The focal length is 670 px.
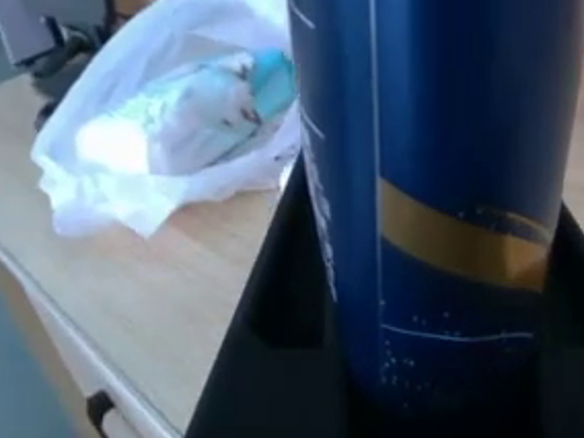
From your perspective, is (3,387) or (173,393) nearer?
(173,393)

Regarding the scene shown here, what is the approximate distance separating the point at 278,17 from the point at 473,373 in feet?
2.166

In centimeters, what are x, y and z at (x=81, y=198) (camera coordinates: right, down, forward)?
(-15.8, -1.6, 53.7)

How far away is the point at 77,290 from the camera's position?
501 millimetres

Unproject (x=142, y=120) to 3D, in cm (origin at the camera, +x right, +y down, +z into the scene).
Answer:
(-12.1, -8.2, 57.5)

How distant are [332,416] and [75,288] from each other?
1.510 feet

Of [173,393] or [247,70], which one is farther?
[247,70]

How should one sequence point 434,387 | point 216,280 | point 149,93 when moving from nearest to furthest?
point 434,387, point 216,280, point 149,93

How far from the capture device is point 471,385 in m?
0.074

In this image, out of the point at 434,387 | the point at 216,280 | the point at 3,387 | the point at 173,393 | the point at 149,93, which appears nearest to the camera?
the point at 434,387

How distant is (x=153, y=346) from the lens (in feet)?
1.368

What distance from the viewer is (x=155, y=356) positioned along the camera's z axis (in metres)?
0.406

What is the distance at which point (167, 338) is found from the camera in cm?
41.8

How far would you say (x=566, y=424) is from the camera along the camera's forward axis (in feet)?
0.226

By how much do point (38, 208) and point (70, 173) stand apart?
95mm

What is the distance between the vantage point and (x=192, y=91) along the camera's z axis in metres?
0.618

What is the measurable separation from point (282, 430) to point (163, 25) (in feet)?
2.130

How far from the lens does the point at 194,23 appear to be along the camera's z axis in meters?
0.688

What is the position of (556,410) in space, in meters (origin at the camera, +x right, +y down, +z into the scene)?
(0.028, 0.020, 0.071)

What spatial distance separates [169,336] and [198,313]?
0.85 inches

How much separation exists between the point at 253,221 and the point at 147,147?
125 millimetres

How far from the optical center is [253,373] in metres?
0.079

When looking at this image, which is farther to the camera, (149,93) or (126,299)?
(149,93)
